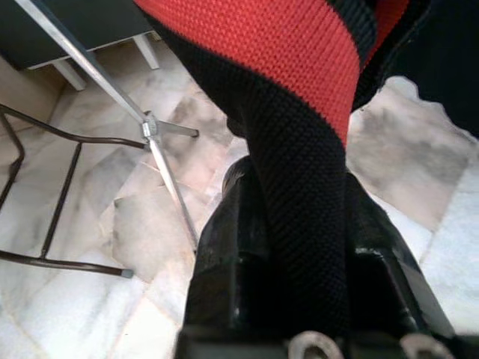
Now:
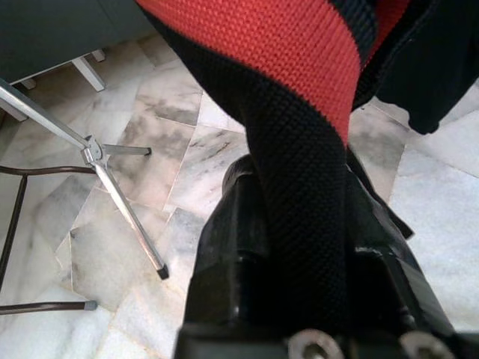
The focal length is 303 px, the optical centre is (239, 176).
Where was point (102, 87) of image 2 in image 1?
[157, 66]
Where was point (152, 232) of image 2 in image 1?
[192, 213]
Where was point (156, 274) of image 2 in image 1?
[192, 254]
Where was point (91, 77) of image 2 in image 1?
[148, 55]
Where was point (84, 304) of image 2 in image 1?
[121, 270]
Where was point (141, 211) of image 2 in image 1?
[183, 191]
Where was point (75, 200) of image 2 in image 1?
[121, 172]
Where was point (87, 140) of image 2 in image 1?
[145, 114]
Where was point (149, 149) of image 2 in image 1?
[197, 131]
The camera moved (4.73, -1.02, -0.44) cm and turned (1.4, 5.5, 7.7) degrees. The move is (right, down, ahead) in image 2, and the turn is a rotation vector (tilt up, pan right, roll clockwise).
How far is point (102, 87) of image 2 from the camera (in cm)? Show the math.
In image 1: (157, 66)
Lens distortion: small
Without the rotation = (157, 66) rotated by (-1.4, -5.5, -7.7) degrees = (112, 85)
Disparity in x = 112 - 102 = 10 px
Pixels from centre = 112 - 239 = -127 px
Depth = (focal length * move right - pixels from centre * move ahead) / disparity = (303 * 4.73 - (-127) * (-0.44)) / 10 = (1433.19 - 55.88) / 10 = 1377.31 / 10 = 137.7 cm
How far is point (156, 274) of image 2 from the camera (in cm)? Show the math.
In image 1: (192, 254)
Lens distortion: small
Without the rotation = (192, 254) rotated by (-1.4, -5.5, -7.7) degrees = (173, 271)
Disparity in x = 173 - 156 = 17 px
Pixels from centre = 173 - 239 = -66 px
Depth = (focal length * move right - pixels from centre * move ahead) / disparity = (303 * 4.73 - (-66) * (-0.44)) / 17 = (1433.19 - 29.04) / 17 = 1404.15 / 17 = 82.6 cm
